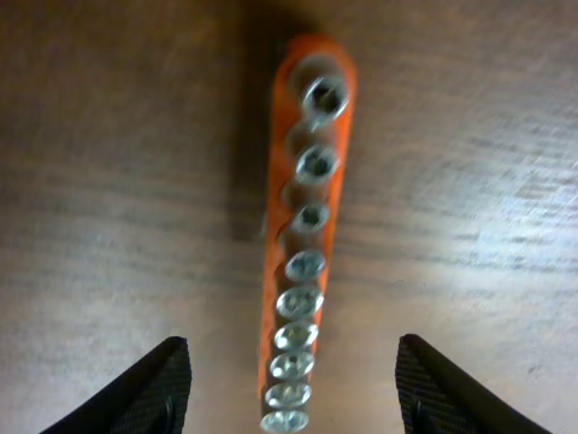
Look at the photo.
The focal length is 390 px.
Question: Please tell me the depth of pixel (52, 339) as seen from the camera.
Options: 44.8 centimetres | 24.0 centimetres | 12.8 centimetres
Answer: 12.8 centimetres

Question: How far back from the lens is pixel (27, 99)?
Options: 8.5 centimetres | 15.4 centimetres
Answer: 8.5 centimetres

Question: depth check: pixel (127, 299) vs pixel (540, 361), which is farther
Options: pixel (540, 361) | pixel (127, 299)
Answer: pixel (540, 361)

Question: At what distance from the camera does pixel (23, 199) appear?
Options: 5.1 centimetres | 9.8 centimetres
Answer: 9.8 centimetres

